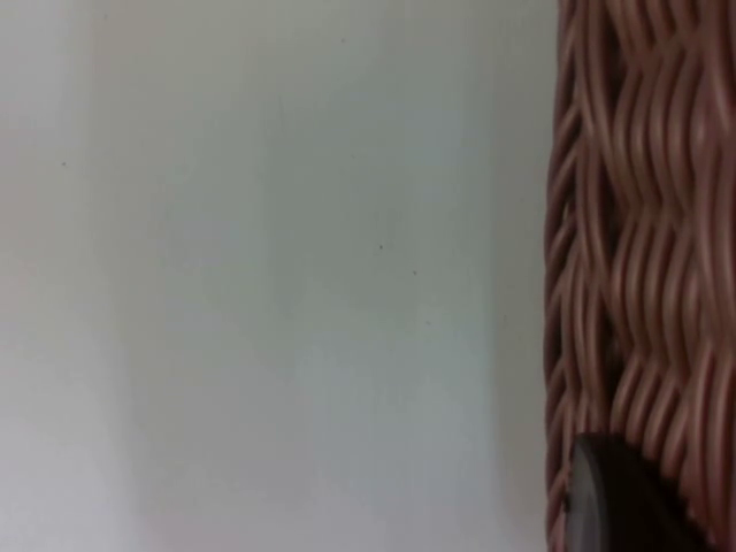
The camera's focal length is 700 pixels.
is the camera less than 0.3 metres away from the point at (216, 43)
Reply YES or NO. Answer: YES
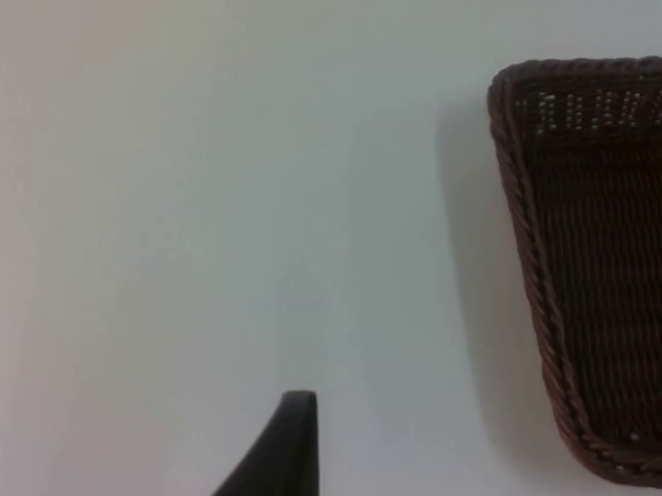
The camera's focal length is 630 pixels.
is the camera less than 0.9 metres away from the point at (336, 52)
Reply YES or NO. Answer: YES
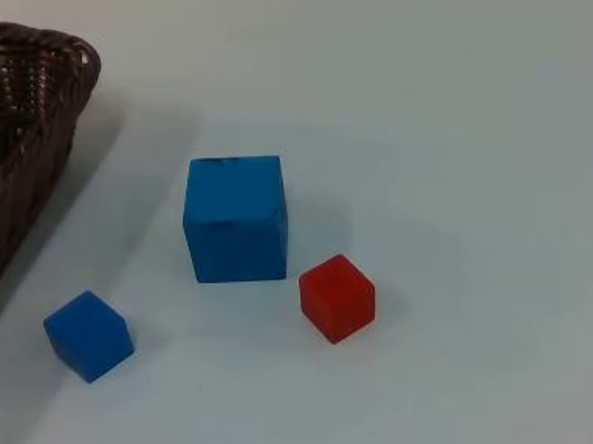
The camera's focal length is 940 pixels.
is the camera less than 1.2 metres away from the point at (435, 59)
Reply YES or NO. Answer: YES
